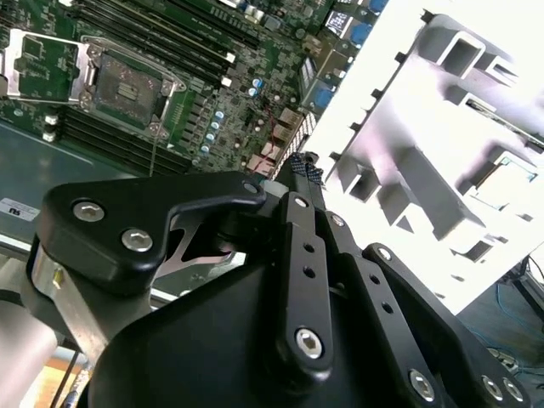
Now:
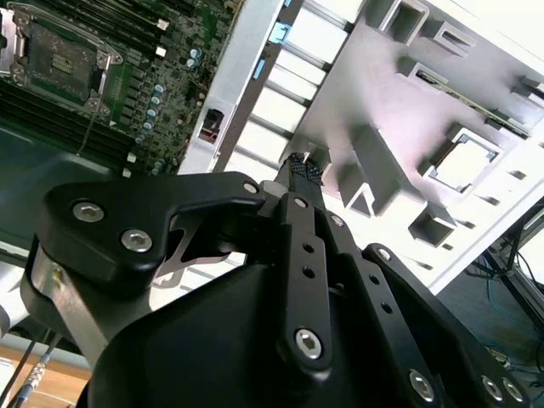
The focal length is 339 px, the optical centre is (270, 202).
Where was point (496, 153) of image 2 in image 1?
[536, 174]
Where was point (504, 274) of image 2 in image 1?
[517, 279]
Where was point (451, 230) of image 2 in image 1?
[490, 247]
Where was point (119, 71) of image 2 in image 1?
[181, 98]
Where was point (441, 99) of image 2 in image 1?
[486, 124]
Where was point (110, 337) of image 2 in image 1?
on the gripper
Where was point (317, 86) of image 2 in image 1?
[367, 111]
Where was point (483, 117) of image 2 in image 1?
[524, 141]
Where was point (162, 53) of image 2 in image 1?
[228, 84]
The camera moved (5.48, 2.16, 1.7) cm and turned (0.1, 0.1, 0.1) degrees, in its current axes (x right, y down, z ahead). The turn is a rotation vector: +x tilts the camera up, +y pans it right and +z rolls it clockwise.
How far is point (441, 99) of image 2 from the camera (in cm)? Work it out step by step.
Match in image 1: (486, 124)
Lens distortion: small
Corrected for the turn = (486, 124) rotated by (-0.1, -0.1, -0.1) degrees = (485, 124)
Shift in x = 485 - 441 = 44 px
Pixels from centre = 485 - 270 = 215 px
Depth = (focal length × move right - pixels from centre × move ahead) / shift = (339 × 5.48 - 215 × 1.7) / 44 = (1857.72 - 365.5) / 44 = 1492.22 / 44 = 33.9 cm
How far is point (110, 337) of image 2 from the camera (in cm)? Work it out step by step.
Match in image 1: it moves with the camera, so can't triangulate
Estimated depth ≈ 6.5 cm
